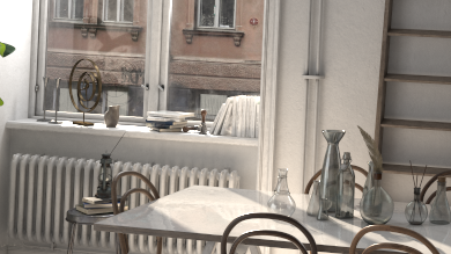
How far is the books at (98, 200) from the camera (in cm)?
599.6
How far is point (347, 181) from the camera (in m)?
4.732
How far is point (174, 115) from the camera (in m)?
6.495
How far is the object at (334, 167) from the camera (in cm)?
490.5
